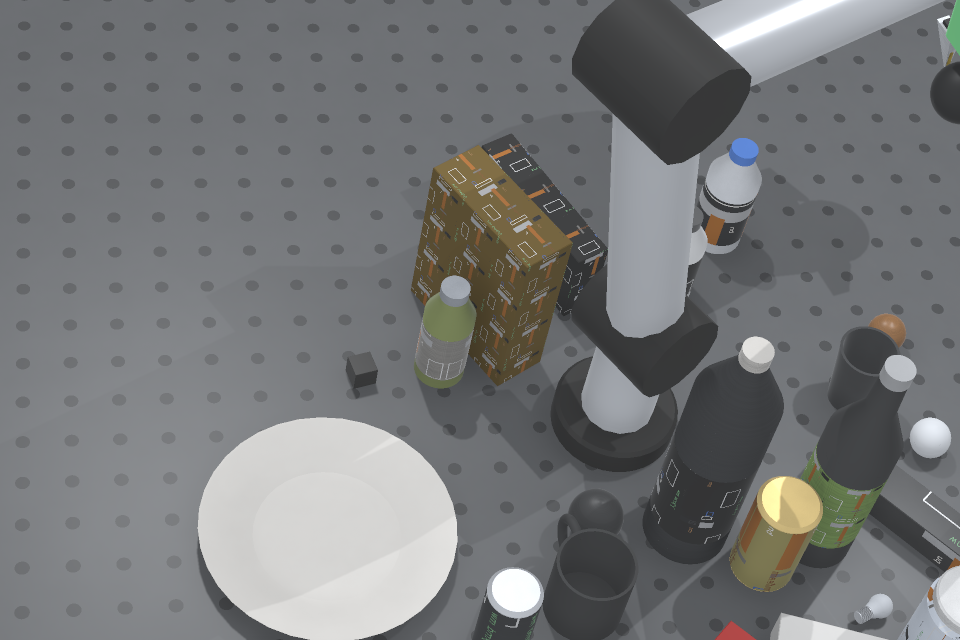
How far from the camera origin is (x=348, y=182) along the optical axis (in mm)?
2345

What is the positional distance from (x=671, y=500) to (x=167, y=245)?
62.6 cm

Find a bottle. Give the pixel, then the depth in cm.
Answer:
(714,455), 195.0 cm

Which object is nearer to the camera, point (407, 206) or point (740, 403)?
point (740, 403)

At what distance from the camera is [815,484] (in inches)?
80.07

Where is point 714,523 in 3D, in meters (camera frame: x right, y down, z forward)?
(0.231, 0.200, 2.043)

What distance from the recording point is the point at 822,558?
6.915 feet

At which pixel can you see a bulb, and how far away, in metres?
(874,609), 2.080 metres

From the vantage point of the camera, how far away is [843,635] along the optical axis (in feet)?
6.661

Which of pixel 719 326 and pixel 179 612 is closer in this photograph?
pixel 179 612

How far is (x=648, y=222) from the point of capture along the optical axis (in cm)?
181.8

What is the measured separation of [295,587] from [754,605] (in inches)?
18.13

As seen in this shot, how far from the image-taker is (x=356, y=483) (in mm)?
2103

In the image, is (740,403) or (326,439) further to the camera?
(326,439)

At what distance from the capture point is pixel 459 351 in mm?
2146

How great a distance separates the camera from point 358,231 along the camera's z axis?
90.72 inches

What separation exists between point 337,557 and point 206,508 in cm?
13.7

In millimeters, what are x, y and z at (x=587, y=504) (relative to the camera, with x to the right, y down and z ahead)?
(107, 184, 2067)

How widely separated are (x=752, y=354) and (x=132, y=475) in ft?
2.092
